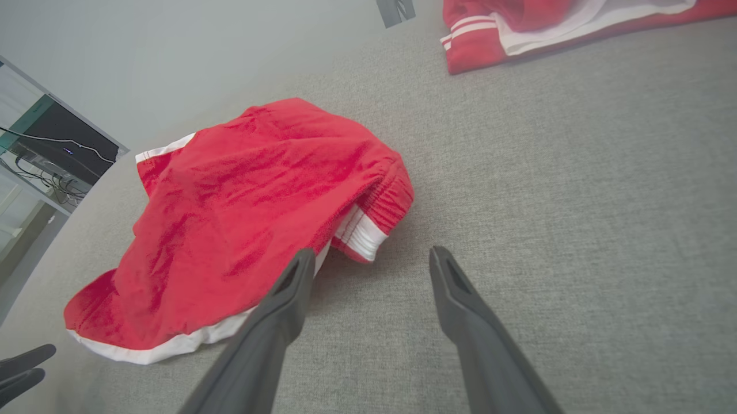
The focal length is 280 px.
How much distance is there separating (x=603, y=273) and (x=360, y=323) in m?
0.114

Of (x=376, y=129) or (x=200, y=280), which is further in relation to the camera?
(x=376, y=129)

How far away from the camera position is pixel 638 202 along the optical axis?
0.411 feet

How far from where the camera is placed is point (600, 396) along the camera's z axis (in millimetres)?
101

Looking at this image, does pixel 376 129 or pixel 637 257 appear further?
pixel 376 129

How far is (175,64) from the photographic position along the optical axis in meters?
0.706

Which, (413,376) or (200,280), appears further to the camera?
(200,280)

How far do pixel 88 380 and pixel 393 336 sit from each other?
28.0cm

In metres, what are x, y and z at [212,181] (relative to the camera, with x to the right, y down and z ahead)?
(-0.100, -0.030, 0.183)

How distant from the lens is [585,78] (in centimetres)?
17.1

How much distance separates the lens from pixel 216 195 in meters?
0.185

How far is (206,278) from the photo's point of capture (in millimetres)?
181

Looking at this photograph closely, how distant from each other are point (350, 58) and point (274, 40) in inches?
17.48

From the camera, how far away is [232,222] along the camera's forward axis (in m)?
0.177

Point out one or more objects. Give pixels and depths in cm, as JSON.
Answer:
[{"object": "garment", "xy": [248, 189], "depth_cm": 17.6}]

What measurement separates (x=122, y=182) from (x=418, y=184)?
494 millimetres

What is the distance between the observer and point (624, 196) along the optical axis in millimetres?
129

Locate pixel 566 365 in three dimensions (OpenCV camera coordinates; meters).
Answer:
(0.078, 0.054, 0.109)
